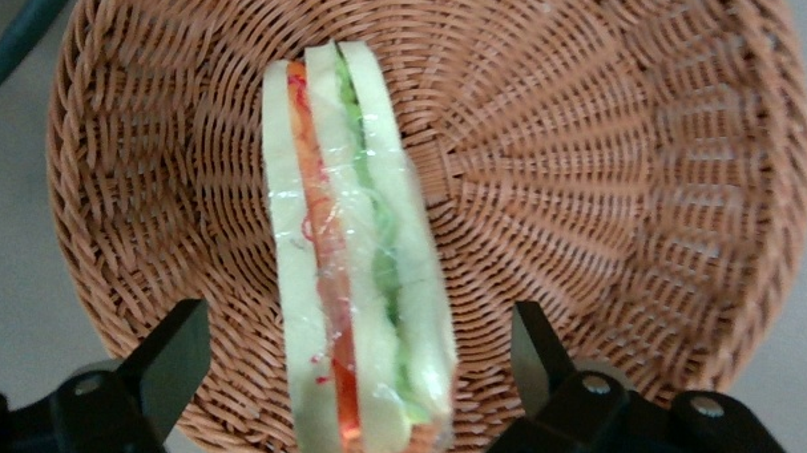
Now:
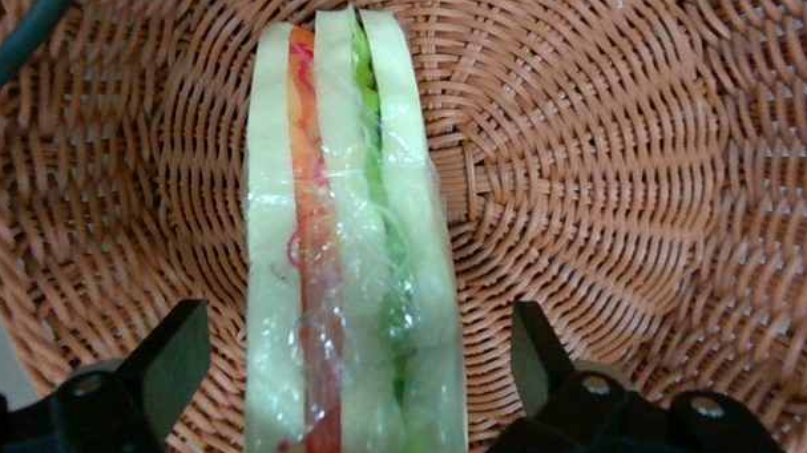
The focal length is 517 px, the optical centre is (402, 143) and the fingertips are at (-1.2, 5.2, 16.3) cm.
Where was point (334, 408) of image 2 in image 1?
[347, 330]
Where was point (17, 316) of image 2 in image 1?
[104, 315]
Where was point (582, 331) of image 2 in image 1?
[559, 279]
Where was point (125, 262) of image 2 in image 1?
[179, 268]
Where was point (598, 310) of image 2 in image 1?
[569, 260]
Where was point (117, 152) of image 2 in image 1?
[162, 180]
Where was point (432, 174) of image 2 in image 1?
[406, 161]
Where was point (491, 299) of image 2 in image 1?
[478, 262]
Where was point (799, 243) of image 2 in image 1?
[716, 182]
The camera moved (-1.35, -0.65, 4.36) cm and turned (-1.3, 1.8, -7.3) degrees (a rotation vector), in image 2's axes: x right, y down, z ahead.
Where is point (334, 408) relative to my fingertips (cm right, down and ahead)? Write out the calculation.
Match in image 1: (347, 330)
Lens distortion: small
Without the rotation = (347, 330) rotated by (1.3, -1.8, 7.3) degrees = (309, 308)
Parallax in y = 308 − 408 = -100 px
Pixels from centre = 308 − 143 = 165 px
Depth = (focal length × move down − pixels from centre × move ahead) / parallax = (517 × (-0.65) − 165 × 4.36) / (-100) = (-336.05 − 719.4) / (-100) = -1055.45 / (-100) = 10.6 cm
Right of the camera = (x − centre x) × depth / focal length = (334 − 402) × 10.6 / 517 = -1.4 cm
Down from the camera = (y − centre y) × depth / focal length = (408 − 143) × 10.6 / 517 = 5.4 cm
From the fingertips = (right, down, depth) − fingertips = (-1.4, 5.4, 10.6) − (-1.2, 5.2, 16.3) = (-0.2, 0.2, -5.7) cm
Is that point where the fingertips would close? no
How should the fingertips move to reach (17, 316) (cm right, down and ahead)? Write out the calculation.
Match in image 1: (104, 315)
Lens distortion: small
Without the rotation = (104, 315) rotated by (1.3, -1.8, 7.3) degrees = (65, 265)
Parallax in y = 265 − 316 = -51 px
Pixels from centre = 265 − 143 = 122 px
Depth = (focal length × move down − pixels from centre × move ahead) / parallax = (517 × (-0.65) − 122 × 4.36) / (-51) = (-336.05 − 531.92) / (-51) = -867.97 / (-51) = 17.0 cm
Right of the camera = (x − centre x) × depth / focal length = (17 − 402) × 17.0 / 517 = -12.7 cm
Down from the camera = (y − centre y) × depth / focal length = (316 − 143) × 17.0 / 517 = 5.7 cm
From the fingertips = (right, down, depth) − fingertips = (-12.7, 5.7, 17.0) − (-1.2, 5.2, 16.3) = (-11.5, 0.5, 0.7) cm
Is that point where the fingertips would close? no
